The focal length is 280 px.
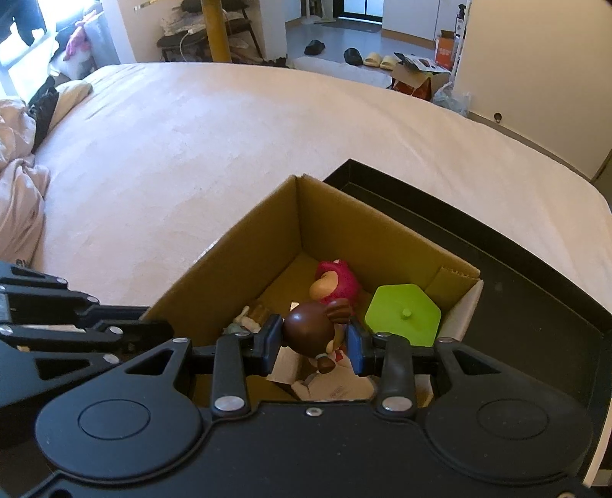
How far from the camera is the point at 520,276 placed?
0.26m

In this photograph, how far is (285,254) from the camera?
0.24 meters

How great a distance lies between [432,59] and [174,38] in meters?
1.75

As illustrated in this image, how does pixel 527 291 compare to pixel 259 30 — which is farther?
pixel 259 30

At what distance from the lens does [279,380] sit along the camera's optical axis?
18.1cm

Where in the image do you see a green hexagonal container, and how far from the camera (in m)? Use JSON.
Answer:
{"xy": [402, 314], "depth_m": 0.183}

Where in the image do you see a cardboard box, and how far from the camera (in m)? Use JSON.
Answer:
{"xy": [268, 245], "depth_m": 0.214}

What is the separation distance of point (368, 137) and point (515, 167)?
242mm

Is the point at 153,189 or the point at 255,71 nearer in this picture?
the point at 153,189

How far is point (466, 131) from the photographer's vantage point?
0.40 metres

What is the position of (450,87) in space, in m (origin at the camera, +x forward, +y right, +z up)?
(1.064, 0.640, 0.783)

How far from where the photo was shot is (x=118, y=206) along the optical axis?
330 millimetres

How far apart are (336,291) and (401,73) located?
1377 mm

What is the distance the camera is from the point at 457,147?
375mm

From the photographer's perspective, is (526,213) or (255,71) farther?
(255,71)

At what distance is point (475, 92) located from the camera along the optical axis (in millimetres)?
1040

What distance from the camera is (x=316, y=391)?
16.8 cm

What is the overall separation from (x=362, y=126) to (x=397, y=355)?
39.5cm

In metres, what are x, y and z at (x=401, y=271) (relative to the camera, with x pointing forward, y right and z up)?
(0.200, 0.063, -0.013)

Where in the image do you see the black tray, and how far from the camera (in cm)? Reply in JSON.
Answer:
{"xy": [516, 306], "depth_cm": 24.0}
